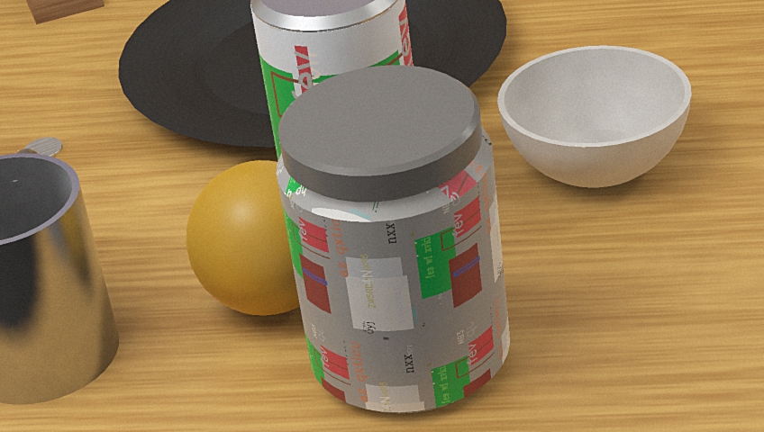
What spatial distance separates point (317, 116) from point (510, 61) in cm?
27.2

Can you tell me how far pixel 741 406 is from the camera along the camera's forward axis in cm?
68.4

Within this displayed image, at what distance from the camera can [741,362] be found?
2.312ft

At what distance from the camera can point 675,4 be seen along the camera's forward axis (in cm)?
95.0

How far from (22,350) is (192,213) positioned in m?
0.09

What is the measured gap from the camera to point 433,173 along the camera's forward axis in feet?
2.10

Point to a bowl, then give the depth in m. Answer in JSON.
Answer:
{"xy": [595, 112], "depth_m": 0.851}

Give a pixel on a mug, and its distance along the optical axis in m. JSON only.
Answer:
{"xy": [49, 283], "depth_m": 0.706}

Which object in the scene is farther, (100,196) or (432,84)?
(100,196)

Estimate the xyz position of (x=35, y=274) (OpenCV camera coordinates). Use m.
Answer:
(-0.138, 0.023, 0.700)

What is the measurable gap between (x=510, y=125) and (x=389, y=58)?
8.0cm

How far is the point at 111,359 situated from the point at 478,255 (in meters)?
0.18

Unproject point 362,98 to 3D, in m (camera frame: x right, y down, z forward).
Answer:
(-0.007, -0.045, 0.674)

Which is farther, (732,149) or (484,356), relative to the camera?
(732,149)

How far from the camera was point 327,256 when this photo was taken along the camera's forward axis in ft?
2.16

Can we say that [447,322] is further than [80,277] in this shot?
No

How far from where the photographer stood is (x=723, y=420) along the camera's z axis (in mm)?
678

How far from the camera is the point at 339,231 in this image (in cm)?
64.8

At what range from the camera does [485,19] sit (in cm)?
93.3
